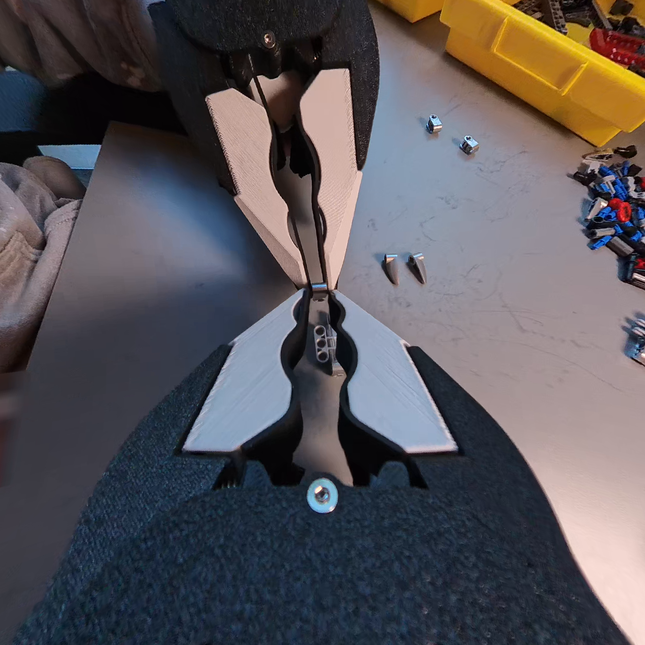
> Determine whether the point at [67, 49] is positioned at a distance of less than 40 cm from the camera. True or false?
true
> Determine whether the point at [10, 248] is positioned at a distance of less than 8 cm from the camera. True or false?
false
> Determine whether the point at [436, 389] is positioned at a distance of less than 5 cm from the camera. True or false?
false
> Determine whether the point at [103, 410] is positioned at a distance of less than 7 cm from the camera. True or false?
false
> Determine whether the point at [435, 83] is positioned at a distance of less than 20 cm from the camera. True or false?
false
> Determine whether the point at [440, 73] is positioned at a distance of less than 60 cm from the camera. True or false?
true
